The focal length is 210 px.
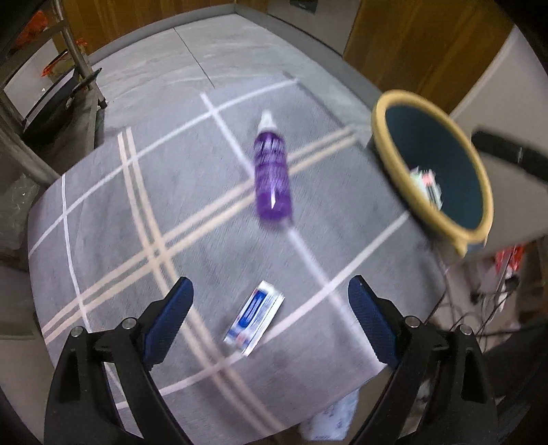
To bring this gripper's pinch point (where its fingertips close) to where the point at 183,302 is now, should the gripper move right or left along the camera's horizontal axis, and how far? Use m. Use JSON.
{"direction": "left", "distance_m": 0.044}

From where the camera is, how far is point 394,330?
0.063m

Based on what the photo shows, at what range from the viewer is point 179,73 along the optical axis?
59.7 centimetres

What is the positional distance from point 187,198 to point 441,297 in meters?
0.313

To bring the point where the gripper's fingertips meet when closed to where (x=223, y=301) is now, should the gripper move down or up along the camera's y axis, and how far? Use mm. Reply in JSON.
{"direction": "down", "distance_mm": 32}

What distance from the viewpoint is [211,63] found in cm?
62.4

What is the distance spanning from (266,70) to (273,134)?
630mm

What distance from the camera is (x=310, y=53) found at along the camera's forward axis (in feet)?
2.163

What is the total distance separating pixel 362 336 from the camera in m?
0.165

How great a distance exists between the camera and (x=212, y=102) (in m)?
0.242

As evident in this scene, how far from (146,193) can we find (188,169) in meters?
0.053

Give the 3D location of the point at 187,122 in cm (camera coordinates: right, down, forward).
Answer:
(-10.6, -12.9, 22.9)

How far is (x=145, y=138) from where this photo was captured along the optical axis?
0.716 feet

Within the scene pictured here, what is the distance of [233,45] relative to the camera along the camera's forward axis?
0.687m

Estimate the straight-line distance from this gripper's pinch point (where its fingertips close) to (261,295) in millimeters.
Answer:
40

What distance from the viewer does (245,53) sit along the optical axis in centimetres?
65.9

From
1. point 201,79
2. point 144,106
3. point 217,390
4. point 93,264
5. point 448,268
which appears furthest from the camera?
point 201,79

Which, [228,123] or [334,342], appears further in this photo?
[228,123]

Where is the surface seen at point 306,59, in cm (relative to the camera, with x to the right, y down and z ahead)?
(14.6, -69.3, 67.2)

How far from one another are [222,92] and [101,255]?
0.848 ft

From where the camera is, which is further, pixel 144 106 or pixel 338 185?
pixel 144 106

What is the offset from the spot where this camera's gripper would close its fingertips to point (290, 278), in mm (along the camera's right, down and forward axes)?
(17, 13, 50)

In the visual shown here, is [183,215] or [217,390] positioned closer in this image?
[217,390]

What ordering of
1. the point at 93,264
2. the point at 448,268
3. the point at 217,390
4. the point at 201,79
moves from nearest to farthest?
the point at 217,390, the point at 93,264, the point at 448,268, the point at 201,79

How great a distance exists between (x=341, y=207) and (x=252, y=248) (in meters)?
0.099

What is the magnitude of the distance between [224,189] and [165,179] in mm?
70

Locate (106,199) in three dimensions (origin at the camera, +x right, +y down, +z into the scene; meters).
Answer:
(-0.193, -0.029, 0.189)
